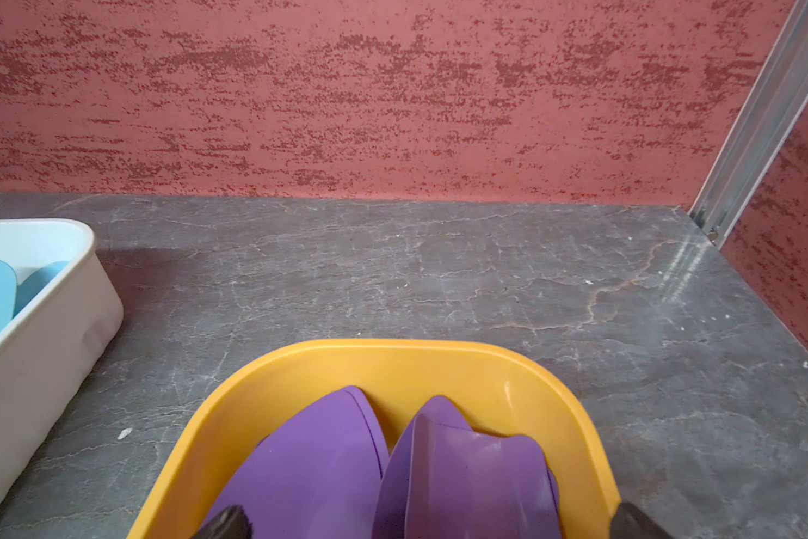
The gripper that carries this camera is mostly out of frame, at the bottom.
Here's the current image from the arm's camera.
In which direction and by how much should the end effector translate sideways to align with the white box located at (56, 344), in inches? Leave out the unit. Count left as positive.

9

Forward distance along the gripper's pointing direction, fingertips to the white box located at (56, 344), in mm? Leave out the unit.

120

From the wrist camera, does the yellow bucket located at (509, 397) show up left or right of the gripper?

right

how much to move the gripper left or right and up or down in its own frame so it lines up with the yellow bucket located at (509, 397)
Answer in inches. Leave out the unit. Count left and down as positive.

-2, 1

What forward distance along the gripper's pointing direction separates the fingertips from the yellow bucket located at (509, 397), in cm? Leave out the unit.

8

